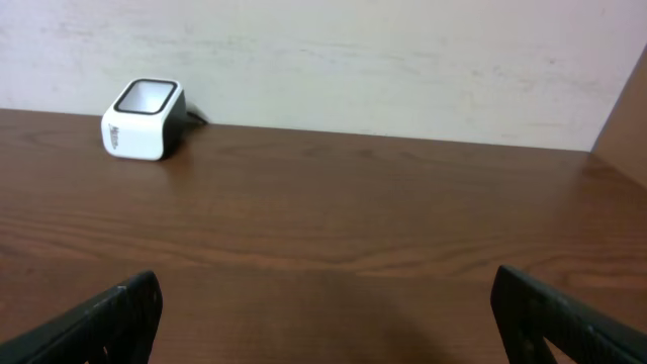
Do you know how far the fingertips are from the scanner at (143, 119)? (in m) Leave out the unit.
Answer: 0.436
